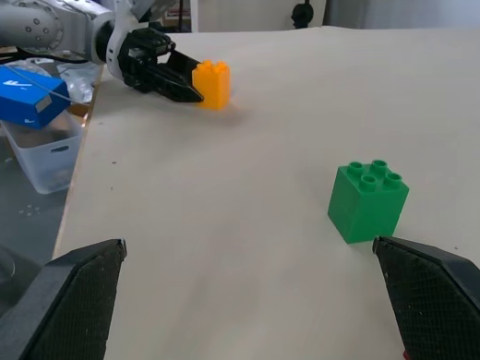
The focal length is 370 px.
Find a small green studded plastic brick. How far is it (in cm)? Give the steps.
Location: (367, 198)
Edges: (332, 194), (401, 210)
Size in the image = √((401 − 332)² + (210 − 194)²) = 71 px
Actual size ≈ 4.0 cm
Distance = focal length × actual size ÷ size in the image = 370 × 4.0 ÷ 71 = 20.8 cm
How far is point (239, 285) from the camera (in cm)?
18.9
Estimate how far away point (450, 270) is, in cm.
7.3
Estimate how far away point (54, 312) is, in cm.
6.3
